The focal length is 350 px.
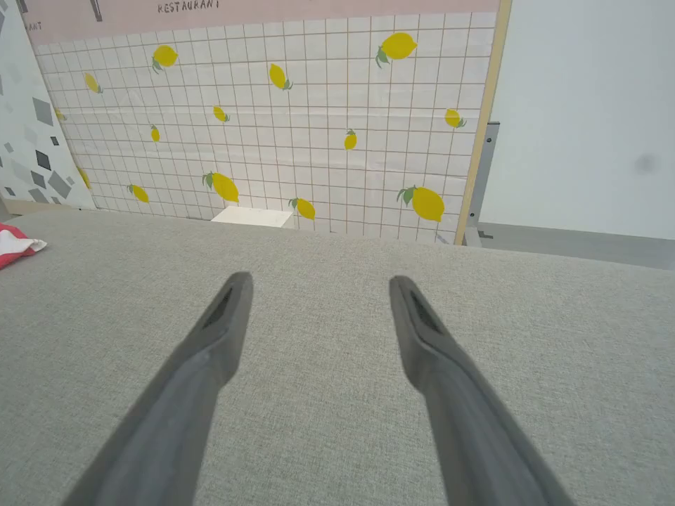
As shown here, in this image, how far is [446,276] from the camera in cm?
36.9

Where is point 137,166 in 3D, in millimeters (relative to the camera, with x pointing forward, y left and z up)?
(1068, 644, 279)

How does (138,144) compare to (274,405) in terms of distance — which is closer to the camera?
(274,405)

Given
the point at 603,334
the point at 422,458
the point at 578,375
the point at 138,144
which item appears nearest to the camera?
the point at 422,458

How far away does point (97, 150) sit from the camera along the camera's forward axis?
1.071 metres

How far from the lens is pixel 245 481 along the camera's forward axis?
7.75 inches

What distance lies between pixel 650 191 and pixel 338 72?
853 mm

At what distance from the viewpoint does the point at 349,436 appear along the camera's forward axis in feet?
0.722

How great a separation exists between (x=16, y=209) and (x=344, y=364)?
1.749 metres

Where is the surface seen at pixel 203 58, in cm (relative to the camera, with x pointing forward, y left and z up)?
(84.0, 33.5, 48.9)

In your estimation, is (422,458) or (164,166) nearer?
(422,458)

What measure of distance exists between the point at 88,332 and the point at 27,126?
1261 millimetres

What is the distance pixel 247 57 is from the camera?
2.689 feet

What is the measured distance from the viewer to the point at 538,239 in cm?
106.8

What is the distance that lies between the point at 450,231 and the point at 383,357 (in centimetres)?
71.4

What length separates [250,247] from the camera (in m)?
0.421

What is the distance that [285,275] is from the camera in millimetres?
365

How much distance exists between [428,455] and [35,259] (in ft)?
1.582

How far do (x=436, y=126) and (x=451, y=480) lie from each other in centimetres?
83.2

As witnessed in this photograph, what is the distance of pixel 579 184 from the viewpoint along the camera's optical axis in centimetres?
96.9

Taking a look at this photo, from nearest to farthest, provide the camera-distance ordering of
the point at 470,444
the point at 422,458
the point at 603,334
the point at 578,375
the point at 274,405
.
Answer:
the point at 470,444 → the point at 422,458 → the point at 274,405 → the point at 578,375 → the point at 603,334

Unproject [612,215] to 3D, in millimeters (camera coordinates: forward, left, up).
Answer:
(989, -742, 102)

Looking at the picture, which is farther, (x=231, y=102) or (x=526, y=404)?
(x=231, y=102)
